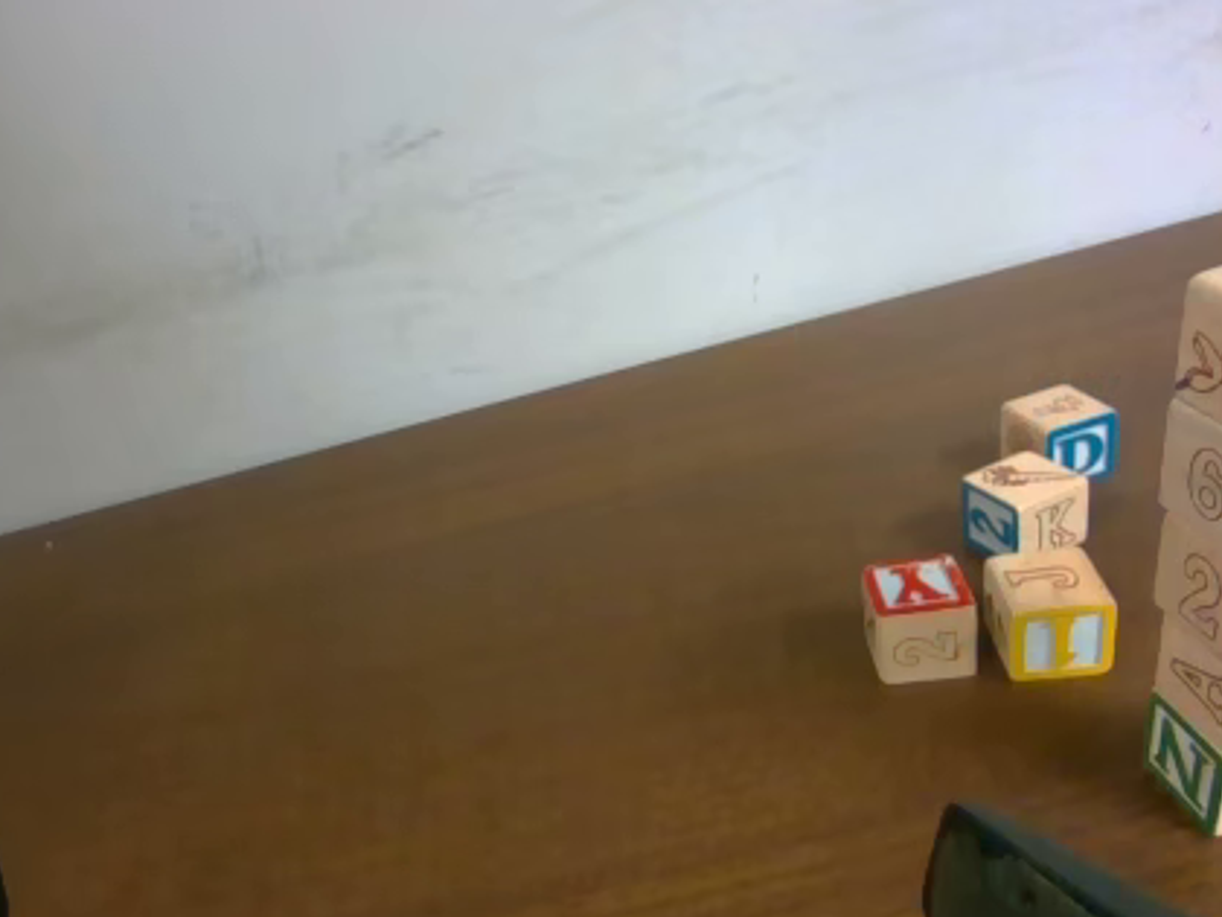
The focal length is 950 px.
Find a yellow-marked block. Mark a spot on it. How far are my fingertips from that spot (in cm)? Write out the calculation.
Where the fingertips would meet: pixel (461, 860), depth ≈ 9.5 cm
Yellow-marked block: pixel (1051, 615), depth ≈ 29.6 cm
Forward = object depth - fingertip depth = 29.6 - 9.5 = 20.1 cm
Right of the fingertips ≈ 18.4 cm
Down from the fingertips ≈ -0.5 cm
Total distance = sqrt(forward^2 + right^2 + down^2) = sqrt(20.1^2 + 18.4^2 + (-0.5)^2) = 27.3 cm
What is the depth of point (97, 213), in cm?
57.6
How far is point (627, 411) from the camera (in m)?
0.56
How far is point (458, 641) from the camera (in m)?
0.42
